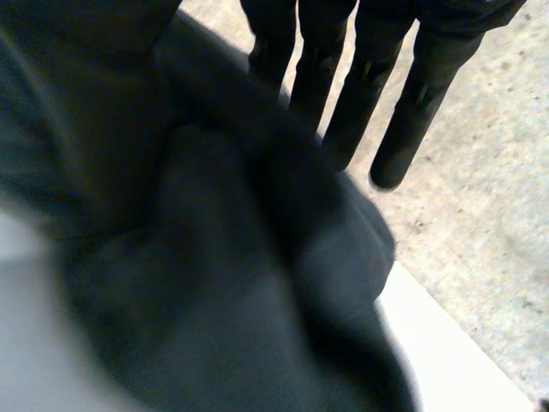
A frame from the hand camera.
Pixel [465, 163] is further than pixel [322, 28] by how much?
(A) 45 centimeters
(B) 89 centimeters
(A)
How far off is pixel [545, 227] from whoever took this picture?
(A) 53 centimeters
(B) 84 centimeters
(A)
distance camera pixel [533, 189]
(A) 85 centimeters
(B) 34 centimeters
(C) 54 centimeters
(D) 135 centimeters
(C)
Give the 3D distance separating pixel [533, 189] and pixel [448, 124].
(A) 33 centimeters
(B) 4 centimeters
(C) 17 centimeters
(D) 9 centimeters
(C)
